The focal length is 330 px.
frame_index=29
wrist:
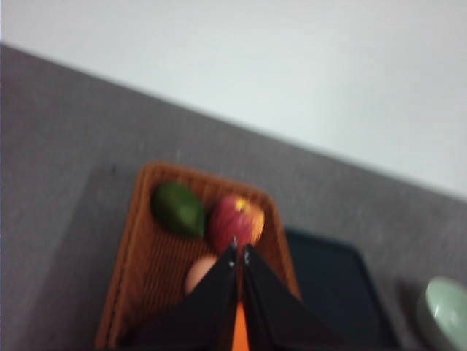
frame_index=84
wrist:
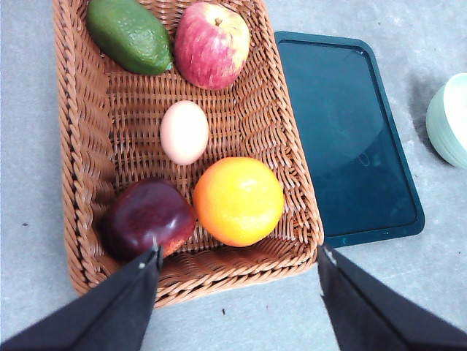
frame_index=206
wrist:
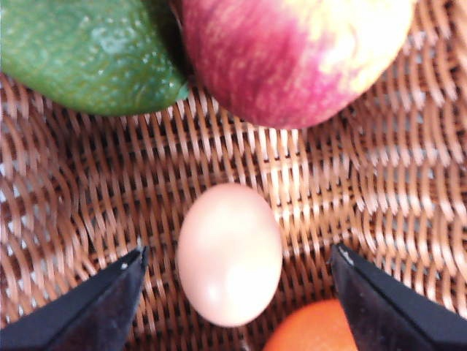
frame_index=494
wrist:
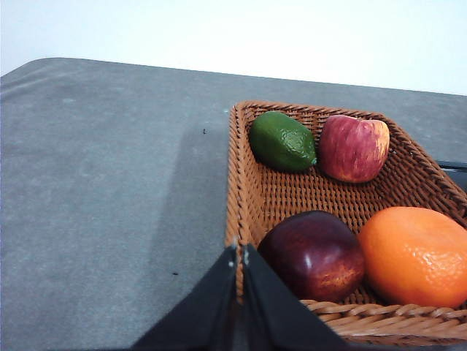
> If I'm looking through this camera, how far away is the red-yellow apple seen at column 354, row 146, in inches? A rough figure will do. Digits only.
13
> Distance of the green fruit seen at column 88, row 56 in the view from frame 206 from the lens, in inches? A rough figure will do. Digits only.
4
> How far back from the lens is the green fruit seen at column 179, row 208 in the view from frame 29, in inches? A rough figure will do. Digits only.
16
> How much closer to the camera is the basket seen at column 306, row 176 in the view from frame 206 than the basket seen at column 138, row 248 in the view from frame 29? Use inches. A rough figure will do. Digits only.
7
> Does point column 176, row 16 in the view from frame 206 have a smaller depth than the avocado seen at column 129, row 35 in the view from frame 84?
Yep
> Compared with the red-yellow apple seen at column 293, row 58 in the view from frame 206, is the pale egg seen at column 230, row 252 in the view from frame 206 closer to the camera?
Nope
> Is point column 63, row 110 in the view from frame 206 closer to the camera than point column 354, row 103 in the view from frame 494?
Yep
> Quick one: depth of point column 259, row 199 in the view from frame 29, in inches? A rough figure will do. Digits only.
19
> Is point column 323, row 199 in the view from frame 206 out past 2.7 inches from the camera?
Yep
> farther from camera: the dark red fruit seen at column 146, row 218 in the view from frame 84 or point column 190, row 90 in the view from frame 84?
point column 190, row 90 in the view from frame 84
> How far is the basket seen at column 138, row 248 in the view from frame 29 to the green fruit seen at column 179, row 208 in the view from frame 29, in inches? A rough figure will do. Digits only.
3
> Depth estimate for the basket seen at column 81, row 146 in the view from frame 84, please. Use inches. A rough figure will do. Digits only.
10
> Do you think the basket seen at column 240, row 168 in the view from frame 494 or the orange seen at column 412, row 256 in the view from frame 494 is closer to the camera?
orange
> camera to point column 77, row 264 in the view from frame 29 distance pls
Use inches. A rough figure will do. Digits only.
14
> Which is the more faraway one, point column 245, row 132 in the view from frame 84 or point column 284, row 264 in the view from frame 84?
point column 245, row 132 in the view from frame 84
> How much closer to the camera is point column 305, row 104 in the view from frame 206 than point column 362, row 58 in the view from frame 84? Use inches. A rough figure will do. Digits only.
14
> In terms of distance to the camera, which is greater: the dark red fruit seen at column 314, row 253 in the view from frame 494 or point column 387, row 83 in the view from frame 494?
point column 387, row 83 in the view from frame 494
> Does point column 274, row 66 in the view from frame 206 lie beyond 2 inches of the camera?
Yep
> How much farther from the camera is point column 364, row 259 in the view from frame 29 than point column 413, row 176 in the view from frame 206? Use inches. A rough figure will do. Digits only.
17
